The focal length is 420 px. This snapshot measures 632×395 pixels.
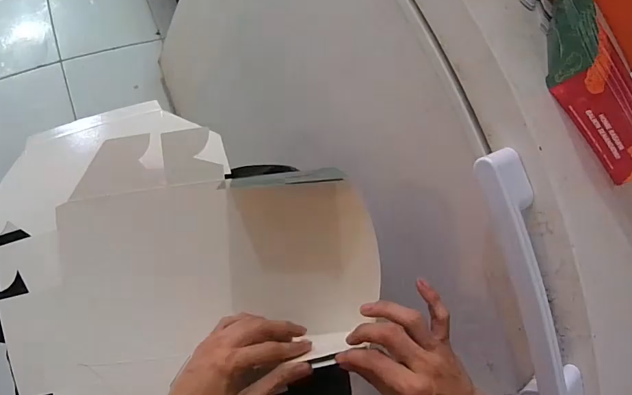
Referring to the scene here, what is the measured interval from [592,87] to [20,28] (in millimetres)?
1255

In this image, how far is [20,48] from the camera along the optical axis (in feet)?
2.844

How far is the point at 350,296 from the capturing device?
42.9 cm

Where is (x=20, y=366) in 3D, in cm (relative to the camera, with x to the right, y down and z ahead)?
(-30.3, 17.3, 32.9)

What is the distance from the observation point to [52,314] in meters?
0.351

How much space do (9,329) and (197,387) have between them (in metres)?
0.222

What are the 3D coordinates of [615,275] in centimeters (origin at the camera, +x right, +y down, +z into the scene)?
(33.5, 7.8, 37.2)

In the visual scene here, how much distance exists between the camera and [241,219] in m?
0.409

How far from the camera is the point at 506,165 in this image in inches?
13.35

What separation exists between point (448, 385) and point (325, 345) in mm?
124

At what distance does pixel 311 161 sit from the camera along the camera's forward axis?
1.928ft

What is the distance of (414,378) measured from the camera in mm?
313

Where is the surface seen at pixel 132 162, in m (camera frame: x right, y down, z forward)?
(-0.180, -0.037, 0.386)

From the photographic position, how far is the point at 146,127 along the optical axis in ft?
1.295

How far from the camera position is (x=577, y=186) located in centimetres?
36.3
